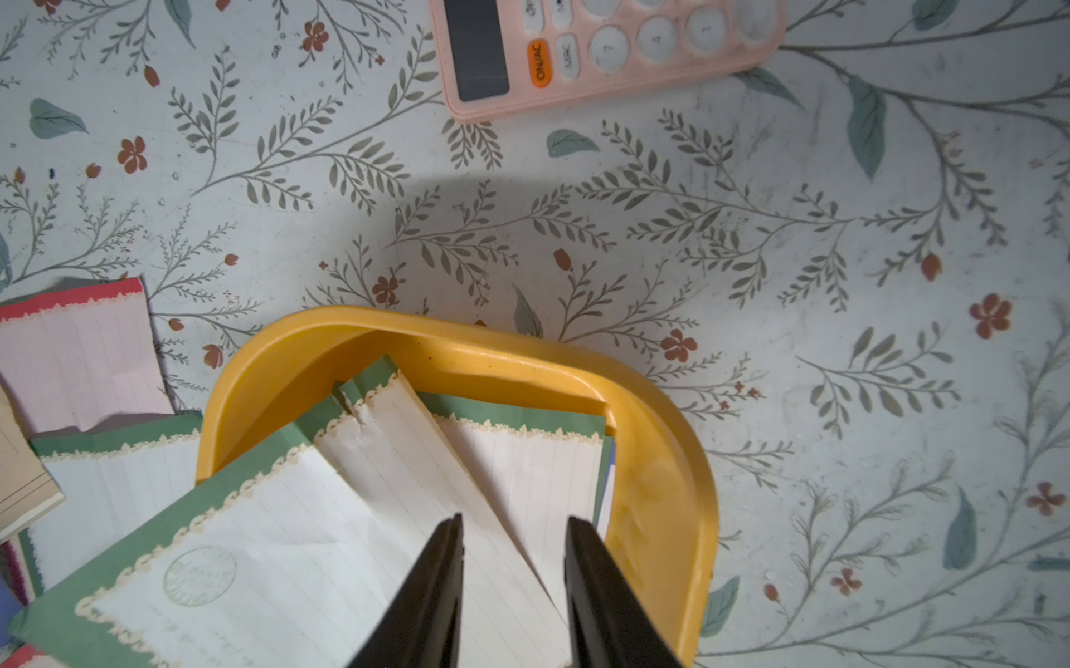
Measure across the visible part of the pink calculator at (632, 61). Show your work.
Physical size ≈ 13.1 cm
Opposite edges: (440, 61), (760, 61)
Size in pixels = 760 − 440 = 320 px
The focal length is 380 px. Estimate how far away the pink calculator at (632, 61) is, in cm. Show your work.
Distance from the camera = focal length × physical size / size in pixels = 380 × 13.1 / 320 = 15.6 cm
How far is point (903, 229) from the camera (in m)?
0.16
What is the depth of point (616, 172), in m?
0.17
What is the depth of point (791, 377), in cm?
16.8
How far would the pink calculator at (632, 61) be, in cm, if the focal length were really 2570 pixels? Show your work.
Distance from the camera = focal length × physical size / size in pixels = 2570 × 13.1 / 320 = 105.2 cm
